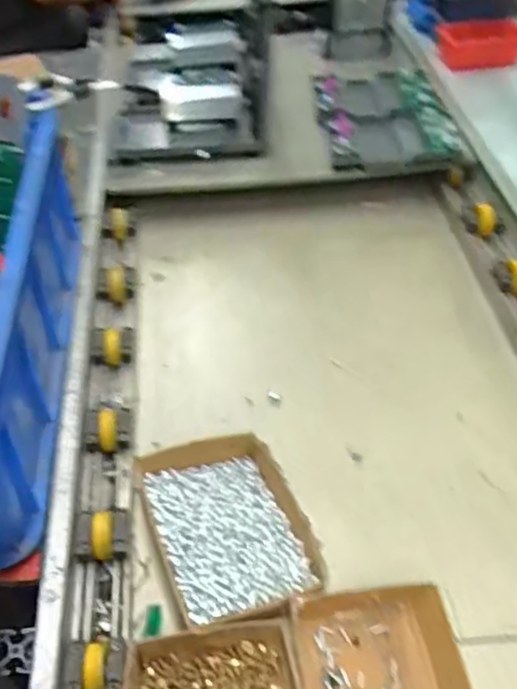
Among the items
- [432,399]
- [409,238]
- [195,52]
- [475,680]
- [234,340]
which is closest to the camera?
[475,680]

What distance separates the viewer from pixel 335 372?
0.910 m

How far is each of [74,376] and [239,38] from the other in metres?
0.873

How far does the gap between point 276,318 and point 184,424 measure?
0.791 feet

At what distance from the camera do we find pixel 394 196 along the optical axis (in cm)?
117.9

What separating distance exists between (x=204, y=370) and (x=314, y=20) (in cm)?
99.2

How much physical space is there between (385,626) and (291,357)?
0.409 meters

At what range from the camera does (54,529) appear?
630 mm

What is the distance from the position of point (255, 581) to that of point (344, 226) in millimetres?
665

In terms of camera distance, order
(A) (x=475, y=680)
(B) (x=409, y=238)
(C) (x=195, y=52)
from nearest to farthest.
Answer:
(A) (x=475, y=680)
(B) (x=409, y=238)
(C) (x=195, y=52)

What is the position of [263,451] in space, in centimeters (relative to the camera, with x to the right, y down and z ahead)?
(0.6, 12.2, 74.7)

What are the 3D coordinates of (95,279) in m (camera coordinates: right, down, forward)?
(-0.246, -0.097, 1.006)

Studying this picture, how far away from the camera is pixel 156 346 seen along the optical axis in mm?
955

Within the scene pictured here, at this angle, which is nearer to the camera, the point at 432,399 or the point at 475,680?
the point at 475,680

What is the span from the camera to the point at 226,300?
1034mm

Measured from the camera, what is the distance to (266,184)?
1.181 metres

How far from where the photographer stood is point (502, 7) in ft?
4.812

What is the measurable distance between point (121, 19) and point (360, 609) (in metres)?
1.643

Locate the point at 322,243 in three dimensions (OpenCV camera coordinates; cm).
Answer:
(10.0, -15.8, 110.9)

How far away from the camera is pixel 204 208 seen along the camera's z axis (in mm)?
1177

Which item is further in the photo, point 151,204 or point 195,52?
point 195,52

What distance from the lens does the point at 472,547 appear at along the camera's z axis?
0.699m

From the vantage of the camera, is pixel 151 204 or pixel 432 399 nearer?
pixel 432 399
